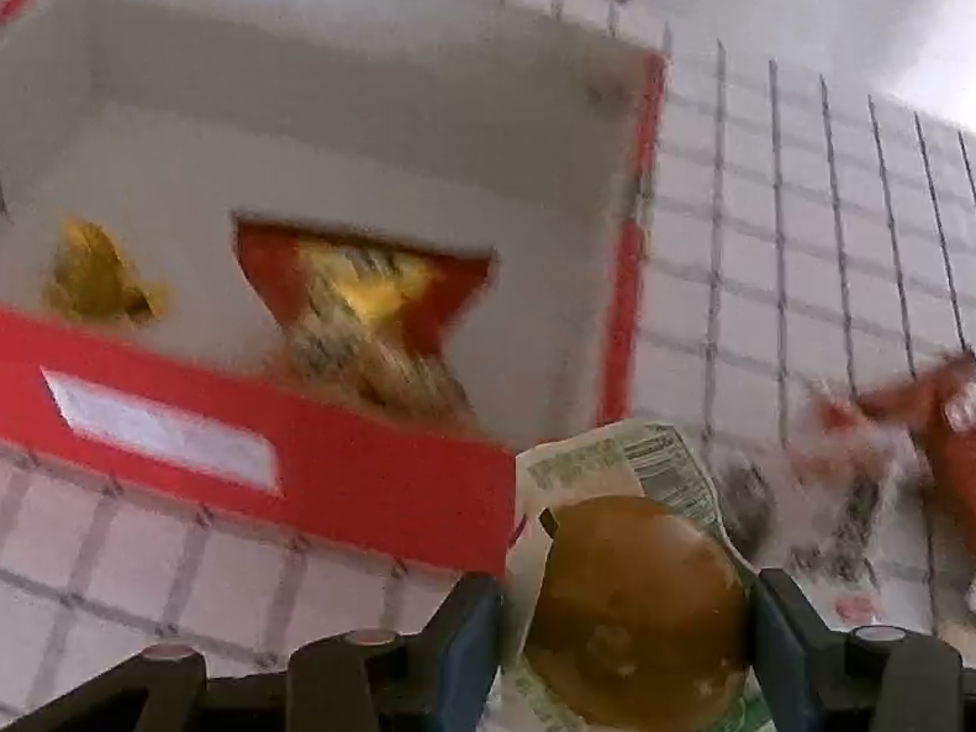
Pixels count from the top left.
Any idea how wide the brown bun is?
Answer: 3.0 cm
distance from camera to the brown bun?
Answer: 12.6 cm
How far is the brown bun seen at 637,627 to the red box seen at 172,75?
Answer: 38.7 cm
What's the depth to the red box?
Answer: 39.1 cm
